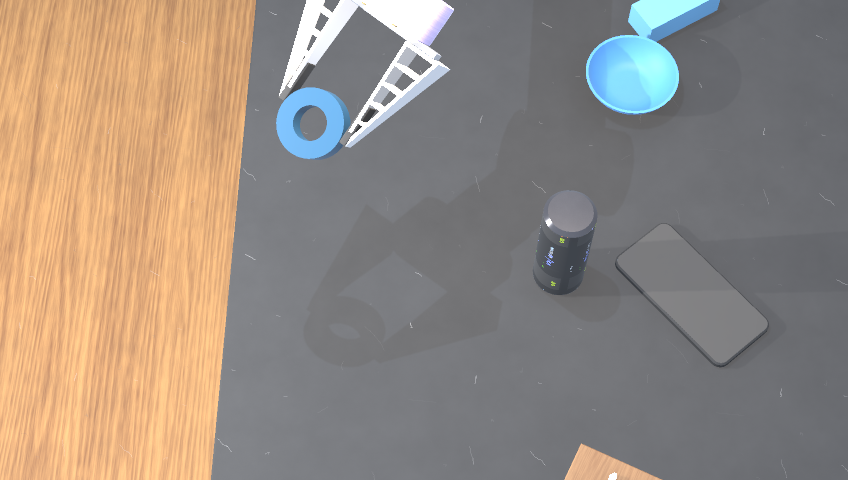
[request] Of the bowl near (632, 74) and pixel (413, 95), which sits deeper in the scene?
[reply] bowl near (632, 74)
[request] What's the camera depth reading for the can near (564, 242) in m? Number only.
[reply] 1.76
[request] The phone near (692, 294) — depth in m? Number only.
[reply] 1.86
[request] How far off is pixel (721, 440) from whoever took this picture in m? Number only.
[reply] 1.79
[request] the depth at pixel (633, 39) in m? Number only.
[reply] 1.98
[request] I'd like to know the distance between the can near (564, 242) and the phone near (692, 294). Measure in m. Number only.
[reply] 0.18
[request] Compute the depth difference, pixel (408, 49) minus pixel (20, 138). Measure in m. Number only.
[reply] -1.06
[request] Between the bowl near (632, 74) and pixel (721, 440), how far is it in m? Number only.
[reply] 0.44
